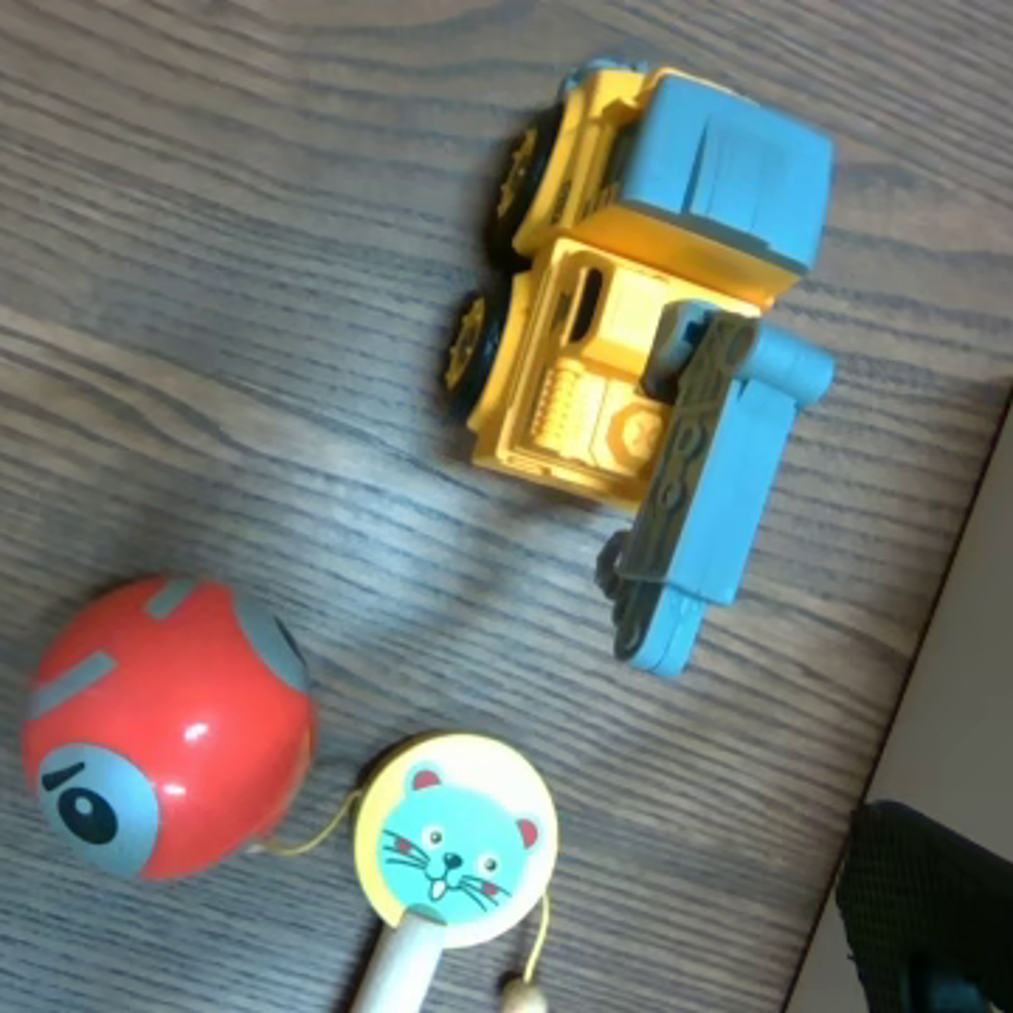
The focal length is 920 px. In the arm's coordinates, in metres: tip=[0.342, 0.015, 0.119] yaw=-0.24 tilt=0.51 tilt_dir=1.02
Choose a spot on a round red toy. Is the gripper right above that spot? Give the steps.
Round red toy: at (170, 704)
Going straight down, the gripper lands at: (324, 686)
Offset right in the image: about -0.029 m
Offset up in the image: about 0.000 m
Image right, in the arm's axes = (cos(yaw), sin(yaw)) = (cos(-0.24), sin(-0.24)) = (0.971, -0.238)
Image up, in the arm's axes = (-sin(yaw), cos(yaw)) = (0.238, 0.971)
Move = offset right * image right + offset up * image up = -0.029 * (0.971, -0.238) + 0.000 * (0.238, 0.971) = (-0.028, 0.007) m
Target = tip + move = (0.342, 0.015) + (-0.028, 0.007) = (0.314, 0.022) m
Distance to move = sqrt((-0.028)^2 + 0.007^2) = 0.029 m
Lined up (within 0.02 m)? 0.029 >= 0.02, so no
